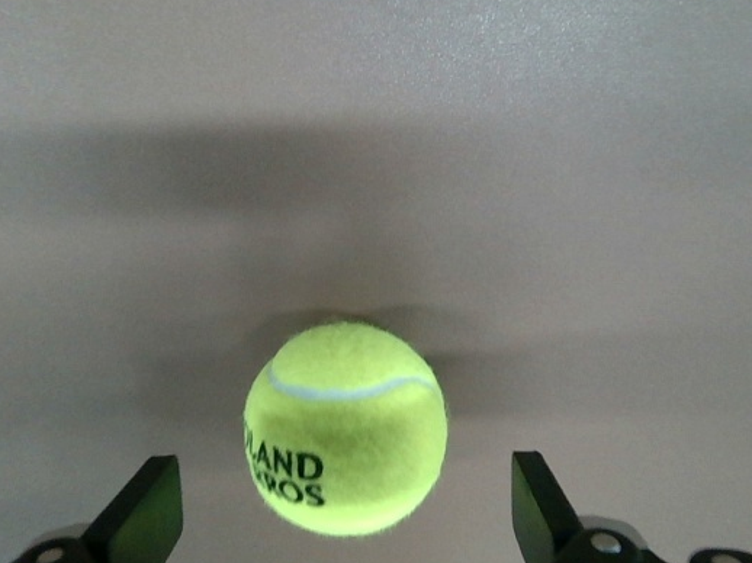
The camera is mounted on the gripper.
**Move the jaws to point at the yellow-green tennis ball: how far each way? Roughly is fine.**
0 mm left, then 12 mm up

